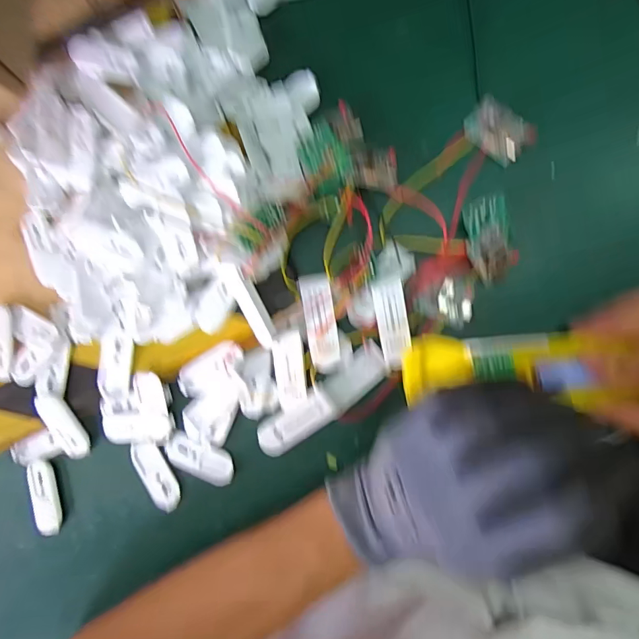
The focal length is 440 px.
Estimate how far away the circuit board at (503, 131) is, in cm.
29.5
